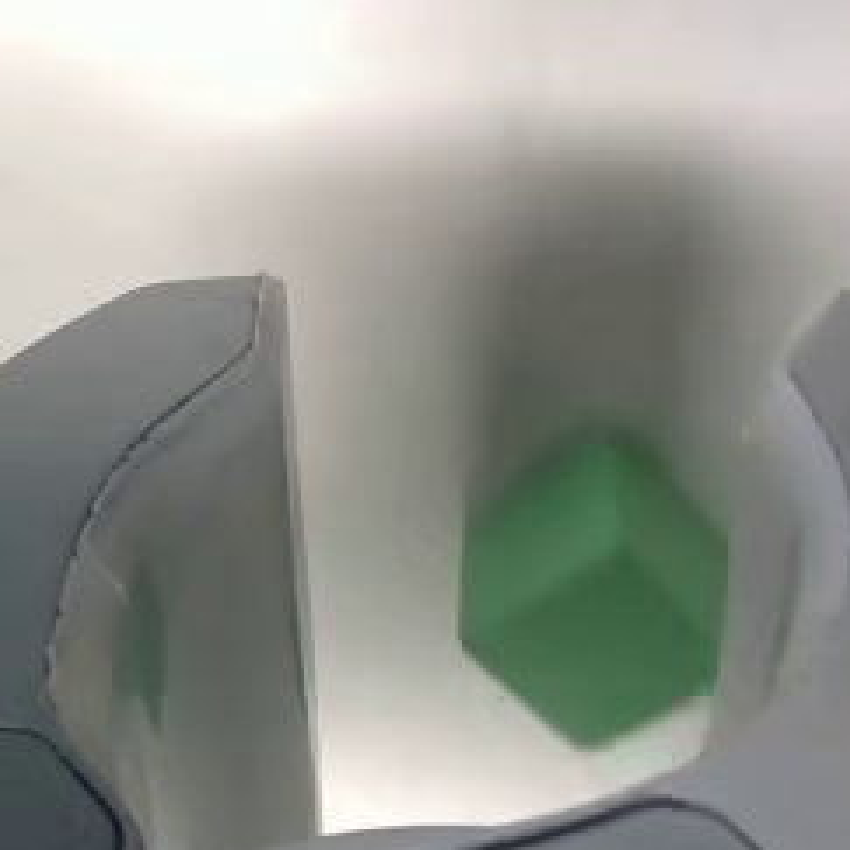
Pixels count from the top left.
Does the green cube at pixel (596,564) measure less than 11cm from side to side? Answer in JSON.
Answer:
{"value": true}
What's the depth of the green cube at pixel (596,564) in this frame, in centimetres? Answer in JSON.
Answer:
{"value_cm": 25.3}
